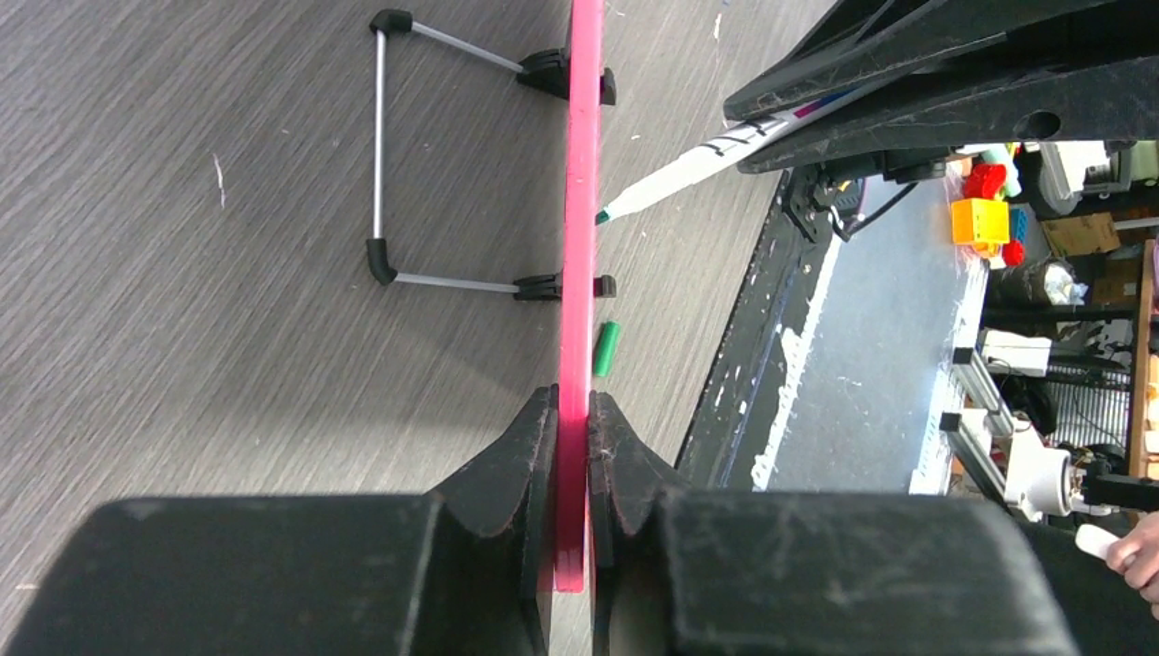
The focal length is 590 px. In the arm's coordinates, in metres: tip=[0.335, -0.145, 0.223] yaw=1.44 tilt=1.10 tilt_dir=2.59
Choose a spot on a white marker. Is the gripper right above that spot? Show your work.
White marker: at (730, 146)
Going straight down, the gripper lands at: (325, 387)
Gap right in the image ≈ 0.056 m
Gap up in the image ≈ 0.078 m
Image right, in the arm's axes = (cos(yaw), sin(yaw)) = (cos(1.44), sin(1.44)) = (0.130, 0.991)
Image up, in the arm's axes = (-sin(yaw), cos(yaw)) = (-0.991, 0.130)
Move = gap right × image right + gap up × image up = 0.056 × (0.130, 0.991) + 0.078 × (-0.991, 0.130) = (-0.070, 0.066) m
Target = tip + move = (0.335, -0.145) + (-0.070, 0.066) = (0.265, -0.079) m
Distance to move = √((-0.070)² + 0.066²) = 0.096 m
Lined up (within 0.02 m)? 0.096 ≥ 0.02, so no
